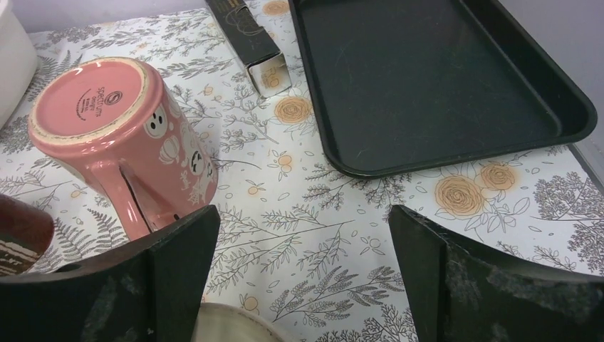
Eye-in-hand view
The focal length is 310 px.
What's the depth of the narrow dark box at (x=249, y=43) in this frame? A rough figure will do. 32 cm.
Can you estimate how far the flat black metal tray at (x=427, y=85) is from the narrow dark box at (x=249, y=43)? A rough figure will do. 20 cm.
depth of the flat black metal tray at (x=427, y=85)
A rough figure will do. 33 cm.
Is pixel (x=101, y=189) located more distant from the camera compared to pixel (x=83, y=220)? Nope.
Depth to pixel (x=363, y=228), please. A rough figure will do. 25 cm.
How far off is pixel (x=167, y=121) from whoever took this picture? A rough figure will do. 20 cm.
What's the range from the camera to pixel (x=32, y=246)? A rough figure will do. 26 cm.
